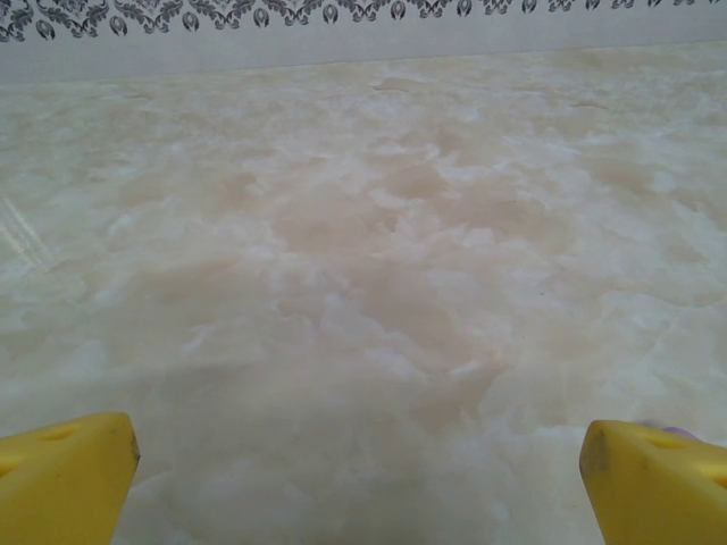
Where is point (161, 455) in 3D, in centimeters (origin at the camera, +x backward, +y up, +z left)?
(-16.5, -6.7, 7.2)

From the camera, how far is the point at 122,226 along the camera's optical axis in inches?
10.17

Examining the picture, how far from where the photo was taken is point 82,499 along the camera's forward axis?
0.08 metres

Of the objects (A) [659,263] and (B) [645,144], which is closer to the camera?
(A) [659,263]

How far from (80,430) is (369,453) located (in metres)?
0.11

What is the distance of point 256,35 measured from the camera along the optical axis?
39.3 centimetres

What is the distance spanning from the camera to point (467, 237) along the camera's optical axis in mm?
245

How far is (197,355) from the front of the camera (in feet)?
0.64

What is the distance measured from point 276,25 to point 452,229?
269 mm

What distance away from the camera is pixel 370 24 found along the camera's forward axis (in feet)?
1.30

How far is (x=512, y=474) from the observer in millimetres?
158

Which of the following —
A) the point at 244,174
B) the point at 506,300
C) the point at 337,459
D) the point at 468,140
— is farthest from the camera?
the point at 468,140

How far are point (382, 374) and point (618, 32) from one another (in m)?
0.44

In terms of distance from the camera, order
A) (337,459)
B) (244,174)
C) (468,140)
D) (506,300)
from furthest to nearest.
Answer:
1. (468,140)
2. (244,174)
3. (506,300)
4. (337,459)

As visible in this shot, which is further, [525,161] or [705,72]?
[705,72]

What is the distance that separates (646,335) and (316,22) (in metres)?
0.36

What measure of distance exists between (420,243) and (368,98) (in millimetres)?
178

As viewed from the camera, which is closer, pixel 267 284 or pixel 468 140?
pixel 267 284

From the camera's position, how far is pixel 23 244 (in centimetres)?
24.9

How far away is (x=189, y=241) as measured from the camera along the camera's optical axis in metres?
0.25

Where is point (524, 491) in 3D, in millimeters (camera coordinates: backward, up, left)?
(-154, -75, -59)

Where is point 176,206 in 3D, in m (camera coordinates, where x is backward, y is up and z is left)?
(-0.270, 0.043, 0.109)

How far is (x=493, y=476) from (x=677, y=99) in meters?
0.36
